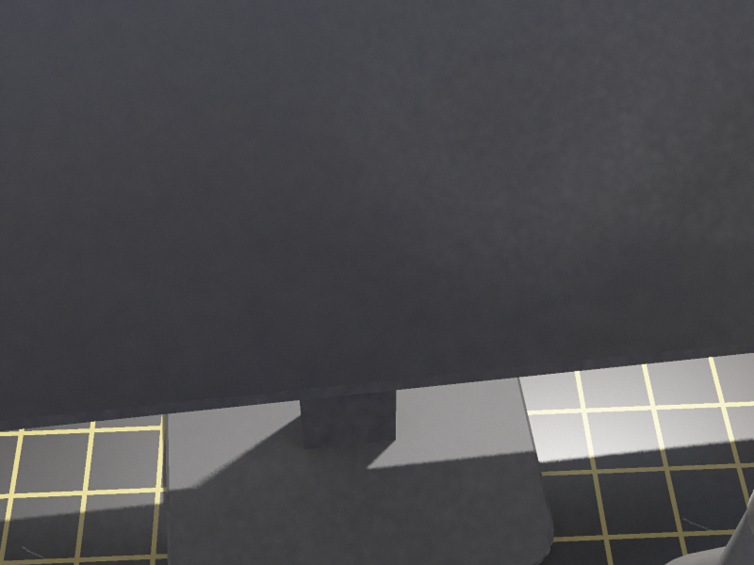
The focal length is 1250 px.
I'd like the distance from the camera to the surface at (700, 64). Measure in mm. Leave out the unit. 523
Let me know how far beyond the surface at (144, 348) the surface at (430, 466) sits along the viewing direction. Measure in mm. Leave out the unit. 105
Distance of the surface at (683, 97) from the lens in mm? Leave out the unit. 537
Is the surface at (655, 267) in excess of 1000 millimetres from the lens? no
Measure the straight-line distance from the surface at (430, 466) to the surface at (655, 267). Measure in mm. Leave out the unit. 192
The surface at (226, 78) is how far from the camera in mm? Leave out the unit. 498
